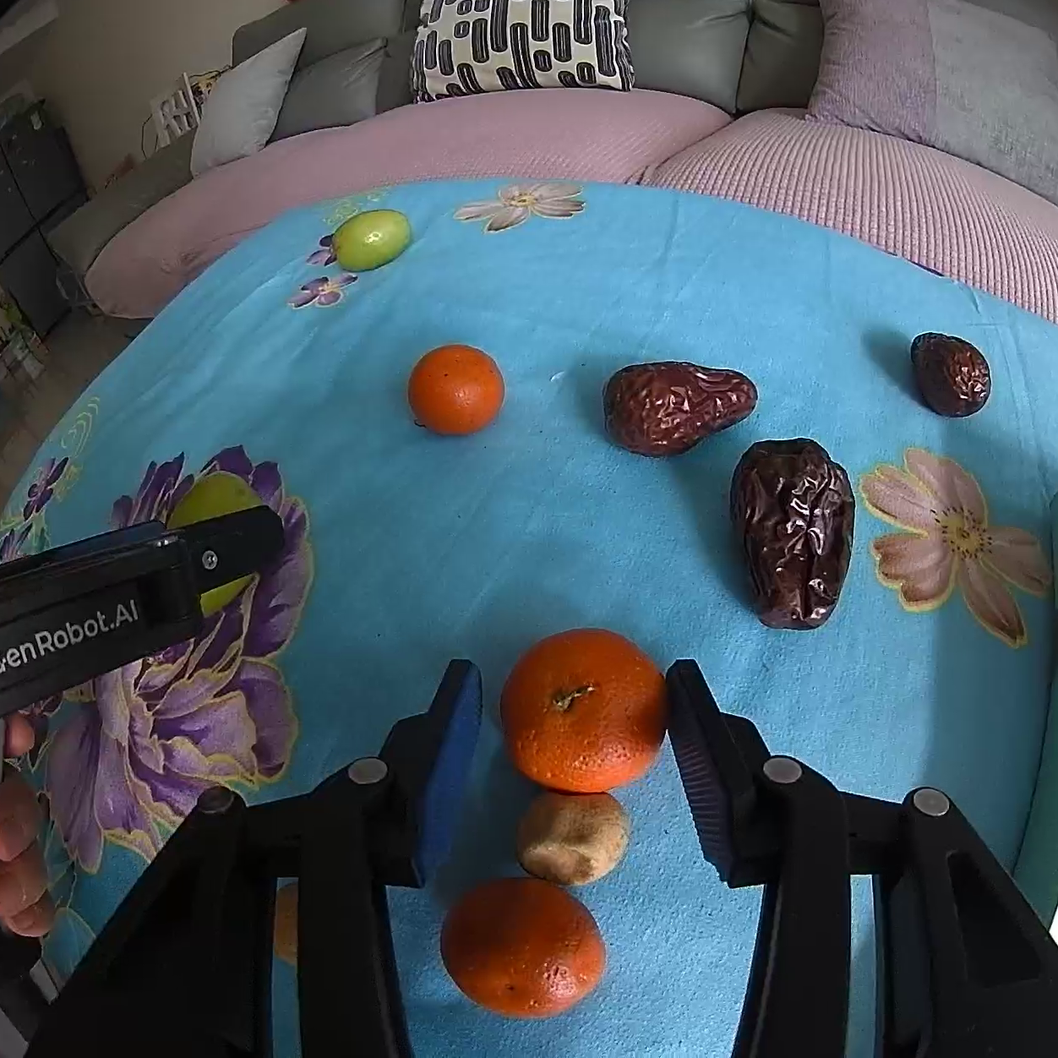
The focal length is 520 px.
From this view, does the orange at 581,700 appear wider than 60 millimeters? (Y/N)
N

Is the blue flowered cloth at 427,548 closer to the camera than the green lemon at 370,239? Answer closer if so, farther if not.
Closer

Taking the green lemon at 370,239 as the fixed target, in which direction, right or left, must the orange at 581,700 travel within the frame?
Left

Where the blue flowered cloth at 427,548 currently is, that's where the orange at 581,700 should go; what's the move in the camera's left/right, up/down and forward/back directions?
Left 47 millimeters; up 31 millimeters; forward 56 millimeters

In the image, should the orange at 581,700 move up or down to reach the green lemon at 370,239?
Up

